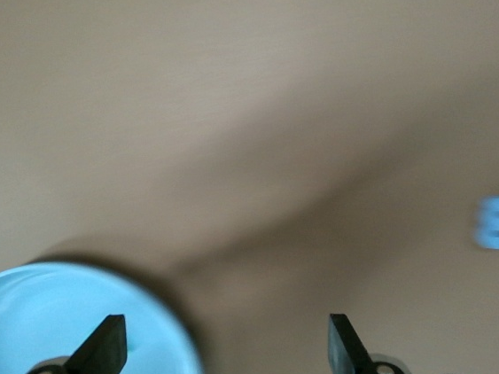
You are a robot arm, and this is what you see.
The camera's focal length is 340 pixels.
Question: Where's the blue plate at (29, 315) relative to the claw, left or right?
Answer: Left

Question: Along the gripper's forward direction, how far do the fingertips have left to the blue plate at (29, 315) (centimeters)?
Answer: 9.8 centimeters

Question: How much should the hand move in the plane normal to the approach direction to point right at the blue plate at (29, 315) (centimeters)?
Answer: Left 16.2 centimeters; down 4.4 centimeters

